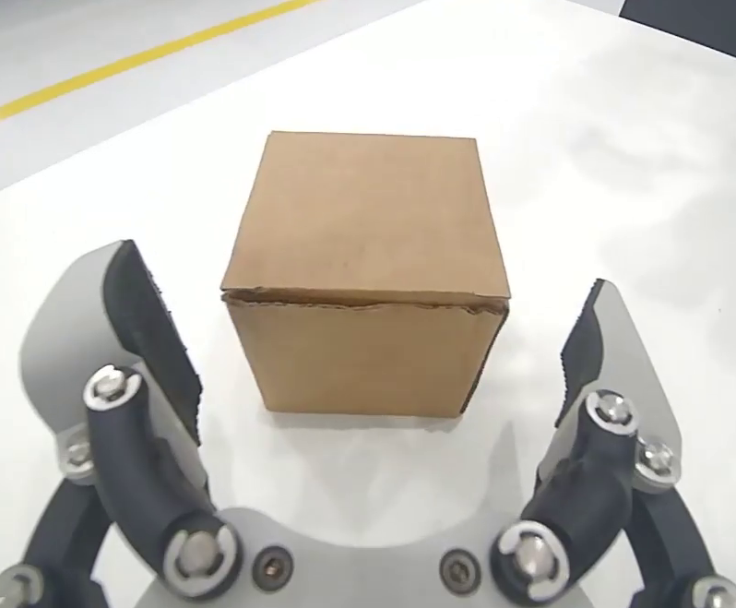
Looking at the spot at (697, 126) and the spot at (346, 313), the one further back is the spot at (697, 126).
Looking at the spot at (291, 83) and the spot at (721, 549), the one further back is the spot at (291, 83).
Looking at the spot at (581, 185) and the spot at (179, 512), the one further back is the spot at (581, 185).
